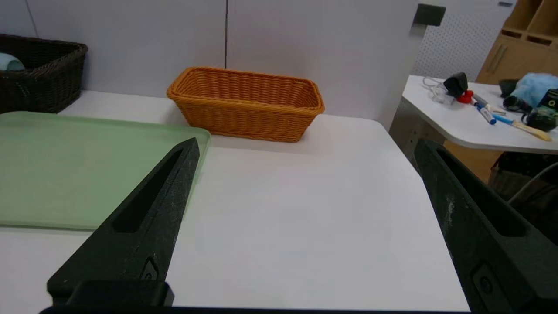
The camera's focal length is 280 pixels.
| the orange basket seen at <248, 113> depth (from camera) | 52.3 centimetres |
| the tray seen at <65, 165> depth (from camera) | 42.8 centimetres |
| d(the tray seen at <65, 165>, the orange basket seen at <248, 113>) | 30.1 centimetres |
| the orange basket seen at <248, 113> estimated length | 27.5 centimetres |
